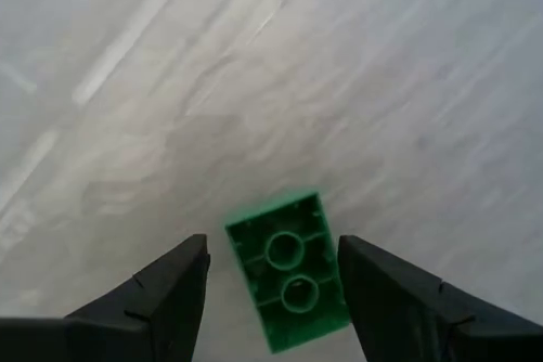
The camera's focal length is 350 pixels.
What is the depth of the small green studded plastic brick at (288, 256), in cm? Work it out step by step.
Actual size ≈ 4.6 cm
Edges: (271, 209), (318, 337)
Size in pixels = √((318 − 271)² + (337 − 209)²) = 136 px
Distance = focal length × actual size / size in pixels = 350 × 4.6 / 136 = 11.8 cm
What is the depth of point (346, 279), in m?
0.10
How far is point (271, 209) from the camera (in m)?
0.12
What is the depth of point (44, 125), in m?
0.12
